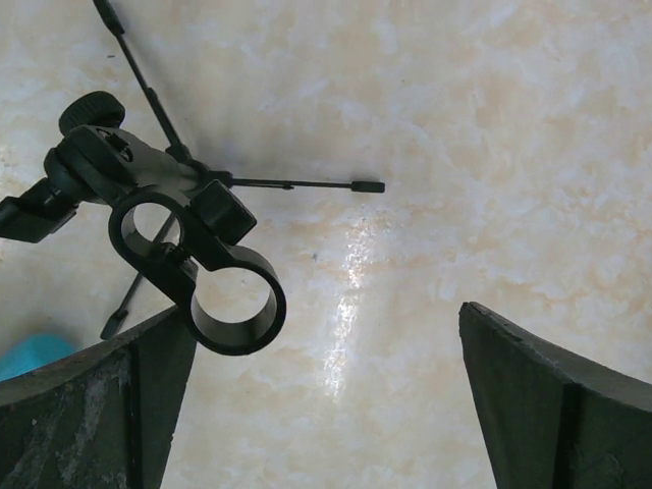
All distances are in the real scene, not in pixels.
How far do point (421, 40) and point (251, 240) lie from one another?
185 millimetres

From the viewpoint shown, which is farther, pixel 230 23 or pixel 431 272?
pixel 431 272

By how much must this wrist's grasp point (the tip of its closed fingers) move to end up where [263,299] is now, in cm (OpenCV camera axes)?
(-4.5, 1.7, 16.8)

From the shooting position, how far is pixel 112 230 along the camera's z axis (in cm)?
11.2

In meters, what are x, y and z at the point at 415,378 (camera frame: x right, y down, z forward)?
(0.069, 0.104, 0.339)

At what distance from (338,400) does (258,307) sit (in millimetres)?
95

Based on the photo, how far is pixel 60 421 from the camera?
75 millimetres

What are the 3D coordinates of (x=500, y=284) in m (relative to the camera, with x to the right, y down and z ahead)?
(0.136, 0.031, 0.338)

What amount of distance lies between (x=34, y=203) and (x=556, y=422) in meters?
0.127

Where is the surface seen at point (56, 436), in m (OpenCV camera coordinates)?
(-0.045, 0.032, 0.074)

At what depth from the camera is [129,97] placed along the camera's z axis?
289mm

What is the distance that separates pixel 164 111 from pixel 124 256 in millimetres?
190

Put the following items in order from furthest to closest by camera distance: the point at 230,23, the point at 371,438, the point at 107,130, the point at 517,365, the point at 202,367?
the point at 371,438 → the point at 202,367 → the point at 230,23 → the point at 107,130 → the point at 517,365

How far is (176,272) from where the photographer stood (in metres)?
0.121

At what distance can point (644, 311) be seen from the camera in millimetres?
358

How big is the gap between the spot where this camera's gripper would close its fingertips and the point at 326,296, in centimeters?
17.4

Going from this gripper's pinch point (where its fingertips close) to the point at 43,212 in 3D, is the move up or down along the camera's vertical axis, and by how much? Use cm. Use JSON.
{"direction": "up", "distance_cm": 3.0}

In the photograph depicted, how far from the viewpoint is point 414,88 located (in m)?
0.311

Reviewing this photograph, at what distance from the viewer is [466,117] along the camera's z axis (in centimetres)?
31.8

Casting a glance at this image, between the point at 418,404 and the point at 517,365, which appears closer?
the point at 517,365

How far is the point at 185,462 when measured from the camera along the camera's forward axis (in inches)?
12.78

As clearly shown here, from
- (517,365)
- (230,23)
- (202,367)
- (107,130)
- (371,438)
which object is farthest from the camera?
(371,438)

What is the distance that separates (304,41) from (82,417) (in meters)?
0.277

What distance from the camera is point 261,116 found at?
0.301 m

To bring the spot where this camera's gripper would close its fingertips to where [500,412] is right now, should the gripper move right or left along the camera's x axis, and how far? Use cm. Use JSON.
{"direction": "right", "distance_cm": 4.3}

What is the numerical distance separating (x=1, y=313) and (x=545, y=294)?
394 mm

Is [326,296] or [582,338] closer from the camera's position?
[326,296]
